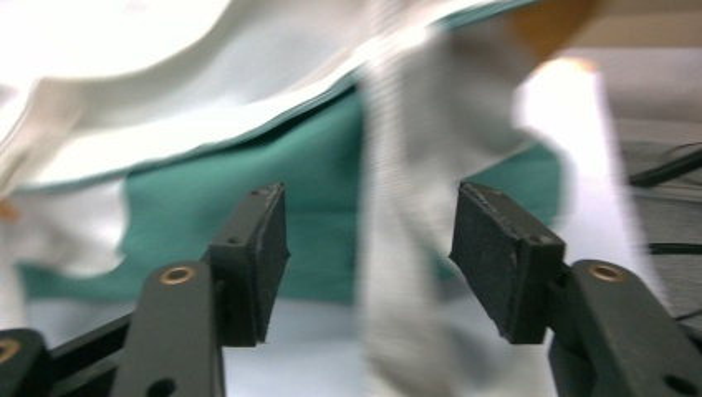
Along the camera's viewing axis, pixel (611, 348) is 2.0 in out.
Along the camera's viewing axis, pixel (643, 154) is 51.5 in out.
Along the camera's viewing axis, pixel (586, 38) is 49.3 in out.
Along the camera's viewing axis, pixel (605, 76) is 71.3 in out.
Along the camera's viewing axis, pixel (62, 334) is 7.1 in out.
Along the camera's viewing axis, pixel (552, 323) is 2.8 in out.
